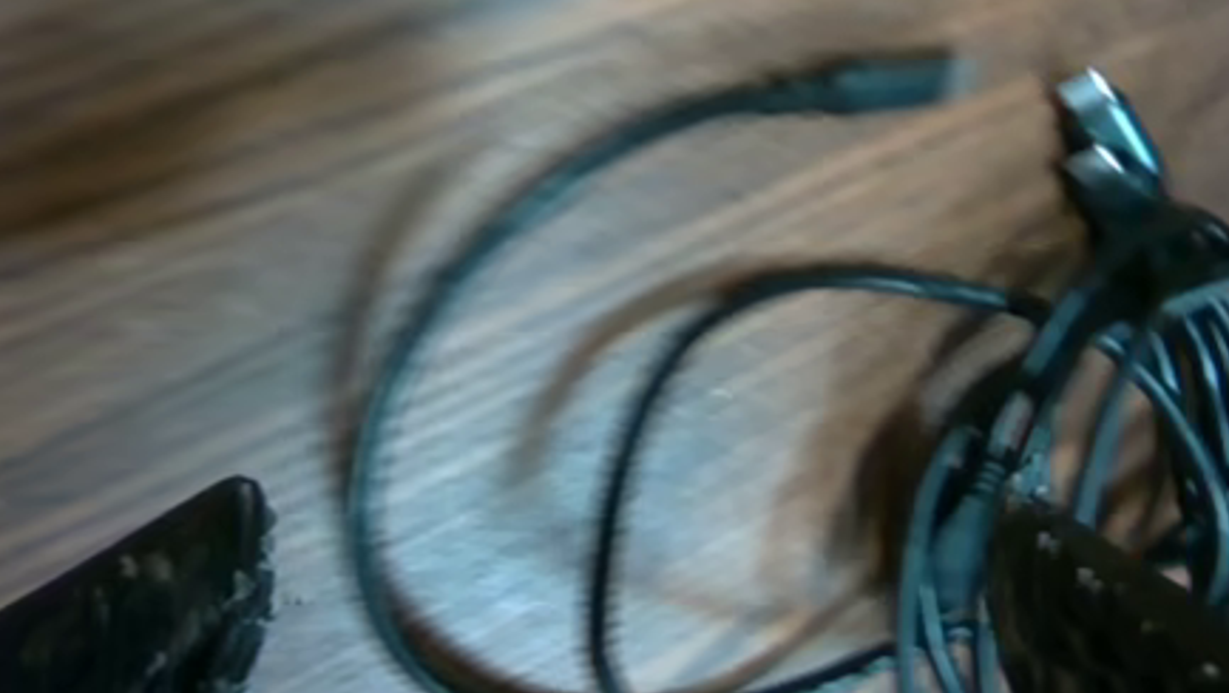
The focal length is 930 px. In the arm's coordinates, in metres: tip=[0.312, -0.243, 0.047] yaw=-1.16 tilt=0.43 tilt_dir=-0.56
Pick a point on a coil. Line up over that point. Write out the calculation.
Coil: at (1153, 347)
Going straight down, the gripper lands at: (512, 349)
Offset right in the image ≈ 0.116 m
Offset up in the image ≈ -0.008 m
Image right, in the arm's axes = (cos(yaw), sin(yaw)) = (cos(-1.16), sin(-1.16)) = (0.399, -0.917)
Image up, in the arm's axes = (-sin(yaw), cos(yaw)) = (0.917, 0.399)
Move = offset right · image right + offset up · image up = 0.116 · (0.399, -0.917) + (-0.008) · (0.917, 0.399) = (0.039, -0.110) m
Target = tip + move = (0.312, -0.243) + (0.039, -0.110) = (0.351, -0.353) m
Distance to move = √(0.039² + (-0.110)²) = 0.117 m
Lined up already (within 0.02 m)? 0.117 ≥ 0.02, so no
